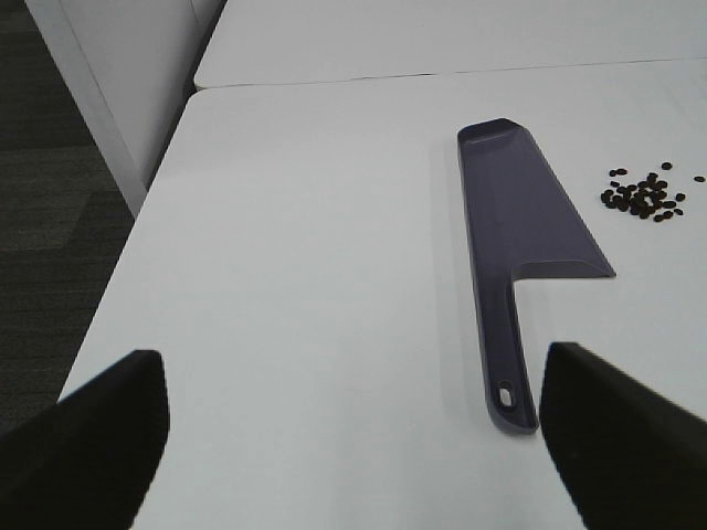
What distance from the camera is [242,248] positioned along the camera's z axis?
489 mm

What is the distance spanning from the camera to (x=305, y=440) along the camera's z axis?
0.369 m

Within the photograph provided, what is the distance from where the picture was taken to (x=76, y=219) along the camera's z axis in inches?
56.99

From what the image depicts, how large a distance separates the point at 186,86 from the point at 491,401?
0.552m

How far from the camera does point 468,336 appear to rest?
16.32 inches

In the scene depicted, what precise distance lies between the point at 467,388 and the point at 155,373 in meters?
0.315

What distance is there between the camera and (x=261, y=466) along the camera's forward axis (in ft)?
1.178

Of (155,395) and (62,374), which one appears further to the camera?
(62,374)

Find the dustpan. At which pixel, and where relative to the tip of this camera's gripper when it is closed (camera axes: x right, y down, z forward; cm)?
[525, 244], offset (14.9, -2.9, 34.8)

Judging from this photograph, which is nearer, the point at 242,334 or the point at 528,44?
the point at 242,334

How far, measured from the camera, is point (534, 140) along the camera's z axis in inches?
22.05

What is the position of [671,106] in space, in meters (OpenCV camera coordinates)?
(0.341, -0.144, 0.587)

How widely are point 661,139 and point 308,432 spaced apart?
0.449 metres

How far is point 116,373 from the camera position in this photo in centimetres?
10.1

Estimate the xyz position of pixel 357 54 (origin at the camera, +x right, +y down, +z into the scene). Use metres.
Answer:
(0.007, -0.240, 0.703)

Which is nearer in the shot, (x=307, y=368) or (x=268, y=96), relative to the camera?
(x=307, y=368)

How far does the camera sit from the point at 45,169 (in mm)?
1597

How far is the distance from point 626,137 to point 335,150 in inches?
11.71
